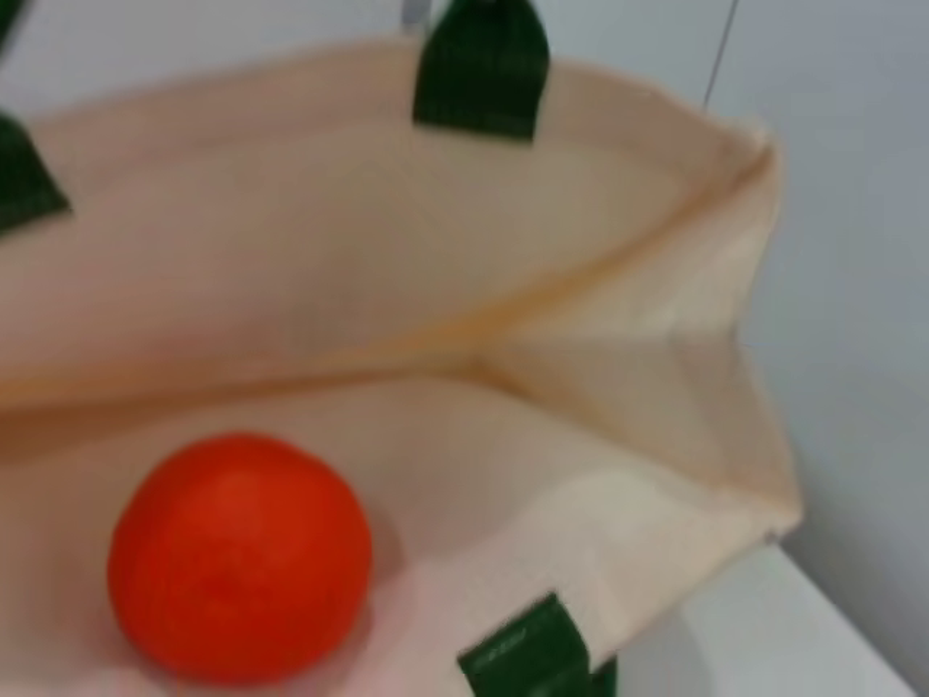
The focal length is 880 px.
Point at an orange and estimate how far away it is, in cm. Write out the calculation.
Pixel: (240, 567)
Endpoints: (112, 538), (367, 581)
Size in pixels = √((367 - 112)² + (581 - 538)²) = 259 px
True size ≈ 8.5 cm
Distance from the camera = focal length · true size / size in pixels = 880 · 8.5 / 259 = 28.9 cm
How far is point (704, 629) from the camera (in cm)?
34.8
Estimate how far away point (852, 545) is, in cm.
41.3
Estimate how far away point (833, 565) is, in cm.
42.3
